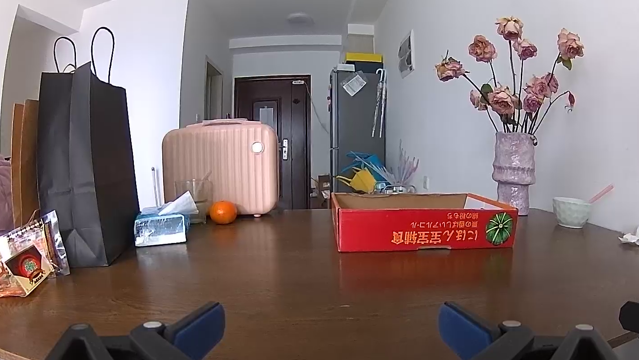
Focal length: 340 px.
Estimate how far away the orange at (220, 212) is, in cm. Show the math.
True span ≈ 6.6 cm
Endpoints: (209, 215), (237, 209)
Span in pixels = √((237 − 209)² + (215 − 209)²) = 29 px
Depth = focal length × true span ÷ span in pixels = 340 × 6.6 ÷ 29 = 77.4 cm
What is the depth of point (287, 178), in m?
5.059
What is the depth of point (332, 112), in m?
3.305
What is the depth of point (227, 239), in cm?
61.4
